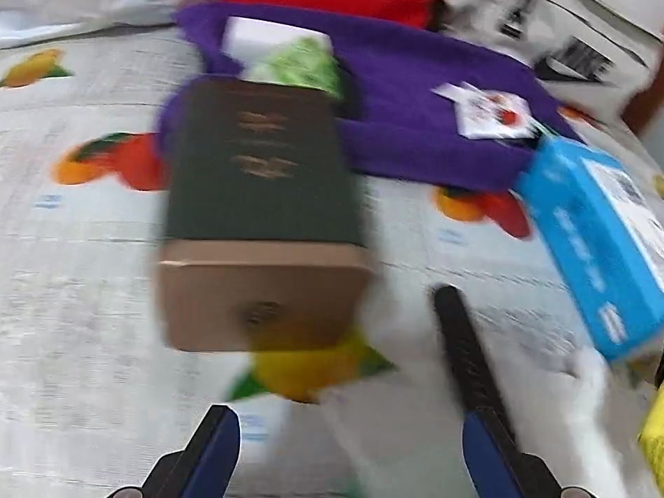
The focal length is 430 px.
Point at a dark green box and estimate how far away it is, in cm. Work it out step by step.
Location: (258, 196)
Edges: (163, 210), (365, 225)
Size in the image = sqrt((365 - 163)^2 + (225 - 210)^2) = 203 px
Actual size: about 7.4 cm
Distance from the camera = focal length * actual size / size in the image = 430 * 7.4 / 203 = 15.7 cm
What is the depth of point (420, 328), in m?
0.218
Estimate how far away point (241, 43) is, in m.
0.273
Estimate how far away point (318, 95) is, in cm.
20.2
